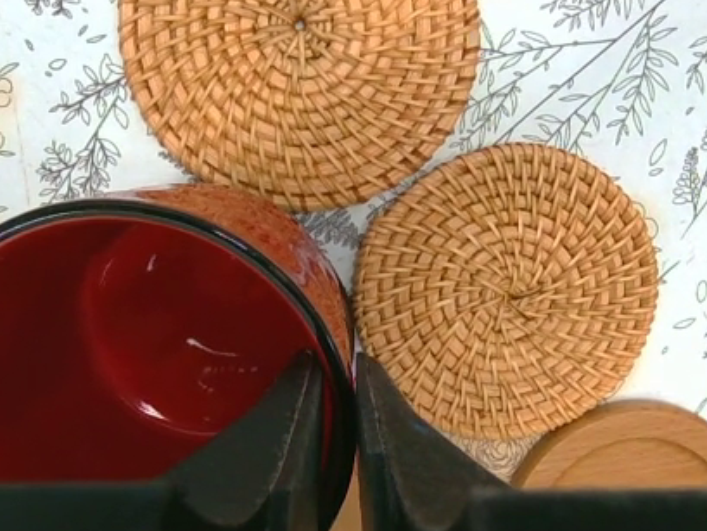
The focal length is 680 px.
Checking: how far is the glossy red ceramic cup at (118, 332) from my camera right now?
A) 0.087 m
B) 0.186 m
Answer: B
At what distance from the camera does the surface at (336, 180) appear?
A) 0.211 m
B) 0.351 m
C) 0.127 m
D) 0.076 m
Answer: A
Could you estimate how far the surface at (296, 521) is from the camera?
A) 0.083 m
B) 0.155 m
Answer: A
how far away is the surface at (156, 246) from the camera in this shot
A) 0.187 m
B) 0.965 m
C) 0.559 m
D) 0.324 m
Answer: A
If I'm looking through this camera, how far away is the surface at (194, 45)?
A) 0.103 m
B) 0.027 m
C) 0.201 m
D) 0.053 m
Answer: C
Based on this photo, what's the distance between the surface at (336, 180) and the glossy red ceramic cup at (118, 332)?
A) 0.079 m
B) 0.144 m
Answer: A
